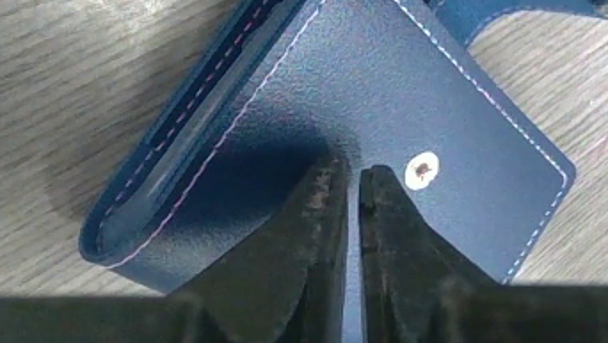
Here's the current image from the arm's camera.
Operator: Depth check: which is nearer the camera, the spot at pixel column 205, row 240 or the spot at pixel column 9, row 335?
Robot: The spot at pixel column 9, row 335
Operator: The spot at pixel column 281, row 230 is how far from the camera?
Robot: 10.6 centimetres
Operator: How far does the spot at pixel column 578, row 2 lie from the point of view of this shot?
Robot: 16.4 centimetres
Operator: Checking: how far is the spot at pixel column 125, row 207 from my camera right now?
Robot: 13.9 centimetres
Operator: Range to the spot at pixel column 335, row 196?
Robot: 12.3 centimetres
